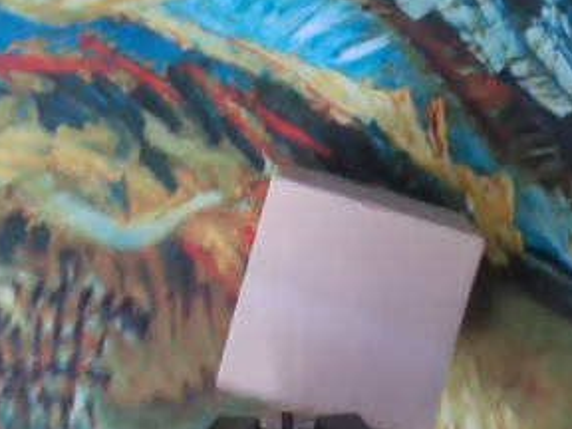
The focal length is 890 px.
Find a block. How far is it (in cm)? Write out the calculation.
Position in the image: (366, 257)
Endpoints: (244, 274), (455, 333)
Size in the image = sqrt((455 - 244)^2 + (333 - 274)^2) = 219 px
Actual size ≈ 5.8 cm
Distance from the camera = focal length * actual size / size in the image = 890 * 5.8 / 219 = 23.6 cm
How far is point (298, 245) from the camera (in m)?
0.240
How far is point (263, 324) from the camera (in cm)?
24.2
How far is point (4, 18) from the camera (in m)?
0.299
